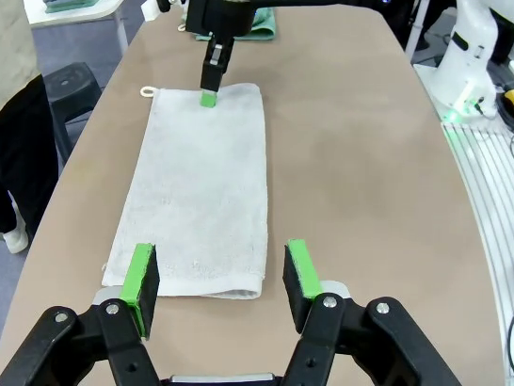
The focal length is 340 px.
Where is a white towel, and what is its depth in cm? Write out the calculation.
Location: (198, 195)
Edges: (130, 186), (267, 192)
Apparent size = sqrt((267 - 130)**2 + (192 - 186)**2) = 137 px
True size ~ 17.8 cm
Distance = focal length * true size / apparent size = 340 * 17.8 / 137 = 44.2 cm
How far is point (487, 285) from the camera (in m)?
0.320
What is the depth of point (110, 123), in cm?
52.5
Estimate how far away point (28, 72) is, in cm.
63.6
